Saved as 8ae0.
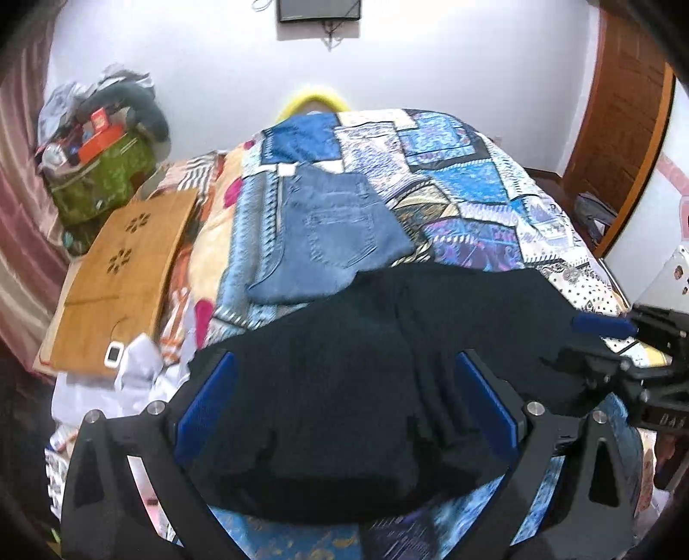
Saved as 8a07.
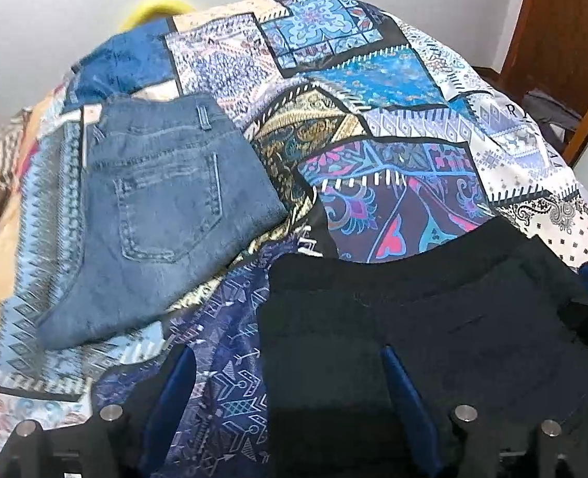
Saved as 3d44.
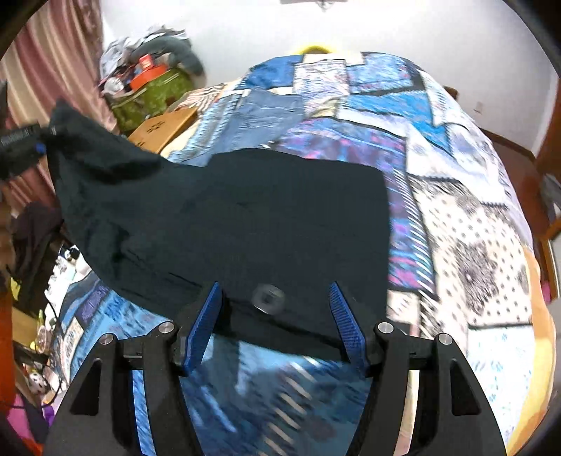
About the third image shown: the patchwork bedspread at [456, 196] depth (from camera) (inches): 9
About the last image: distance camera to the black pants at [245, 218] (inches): 7
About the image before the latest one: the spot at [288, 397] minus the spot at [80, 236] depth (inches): -8
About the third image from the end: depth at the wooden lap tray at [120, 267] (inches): 17
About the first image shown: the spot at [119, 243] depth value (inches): 19
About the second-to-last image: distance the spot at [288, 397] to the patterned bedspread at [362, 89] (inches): 12
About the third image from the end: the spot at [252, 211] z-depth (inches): 19
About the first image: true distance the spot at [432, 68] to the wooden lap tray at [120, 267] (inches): 67
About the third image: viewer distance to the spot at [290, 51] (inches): 42
